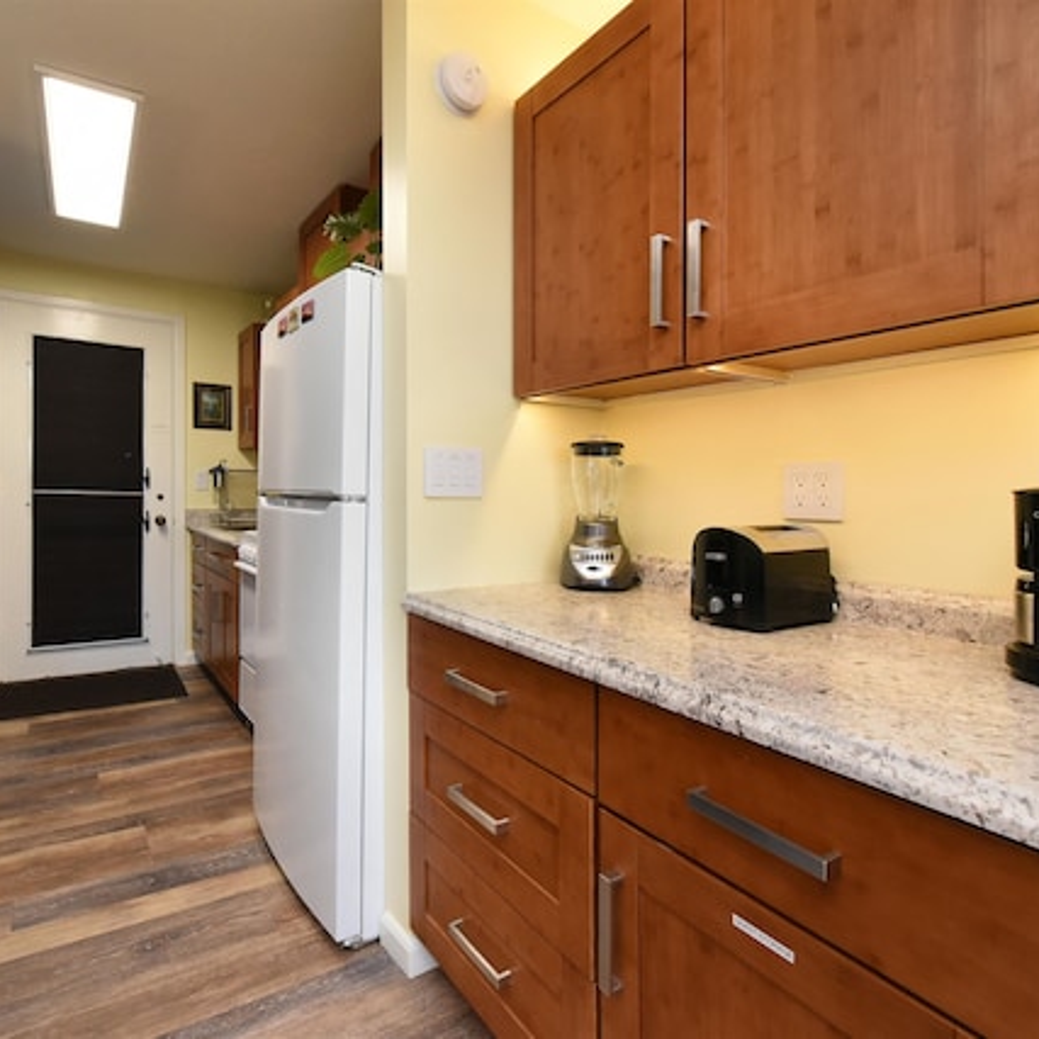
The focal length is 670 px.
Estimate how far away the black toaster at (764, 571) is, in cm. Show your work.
Edge pixels: (690, 577), (835, 578)
True size ~ 26.0 cm
Size in the image = sqrt((835 - 690)**2 + (578 - 577)**2) = 145 px
Distance from the camera = focal length * true size / size in the image = 670 * 26.0 / 145 = 120.1 cm
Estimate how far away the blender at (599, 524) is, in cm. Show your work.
Edge pixels: (600, 438), (600, 591)
True size ~ 36.9 cm
Size in the image = 591 - 438 = 153 px
Distance from the camera = focal length * true size / size in the image = 670 * 36.9 / 153 = 161.6 cm
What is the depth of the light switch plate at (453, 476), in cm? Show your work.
Edge pixels: (423, 473), (483, 473)
True size ~ 14.3 cm
Size in the image = 483 - 423 = 60 px
Distance from the camera = focal length * true size / size in the image = 670 * 14.3 / 60 = 159.7 cm
